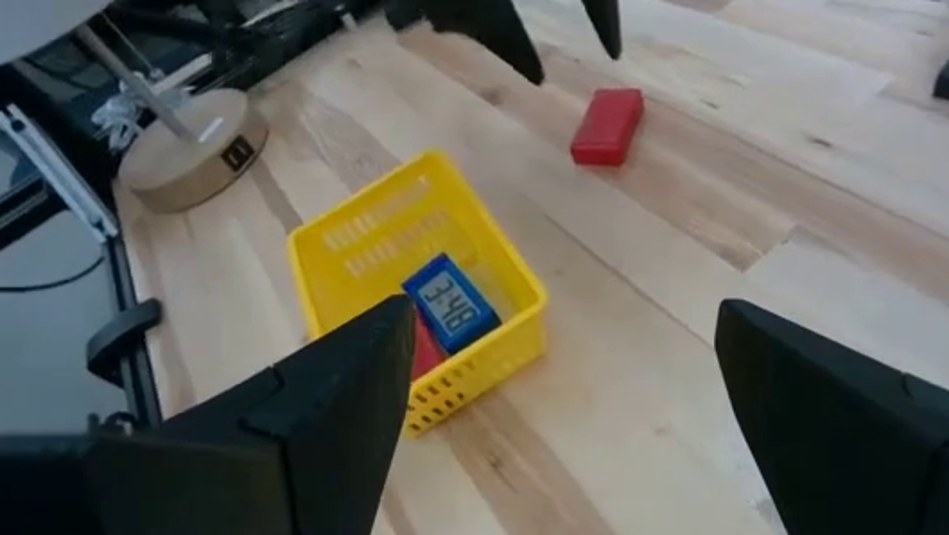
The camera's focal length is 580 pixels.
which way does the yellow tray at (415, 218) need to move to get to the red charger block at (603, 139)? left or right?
right

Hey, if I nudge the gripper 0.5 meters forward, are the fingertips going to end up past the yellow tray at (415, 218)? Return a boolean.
true

